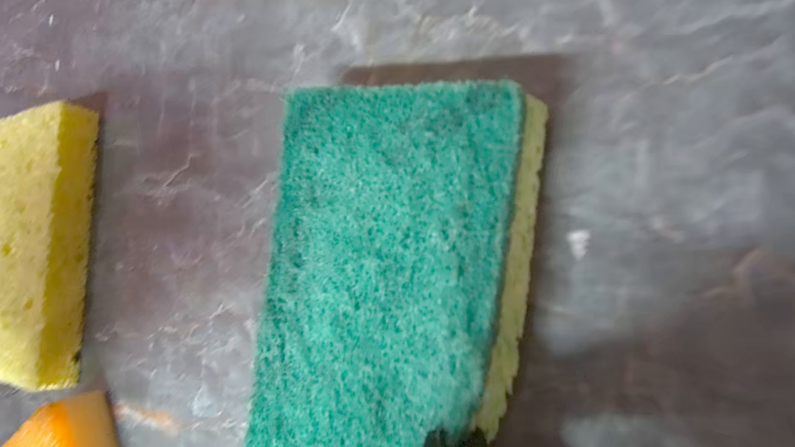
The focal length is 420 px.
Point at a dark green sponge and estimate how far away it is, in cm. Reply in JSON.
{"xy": [381, 307], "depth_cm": 10.0}
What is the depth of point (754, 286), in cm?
8.4
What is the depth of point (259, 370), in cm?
11.5
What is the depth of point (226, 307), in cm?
15.1
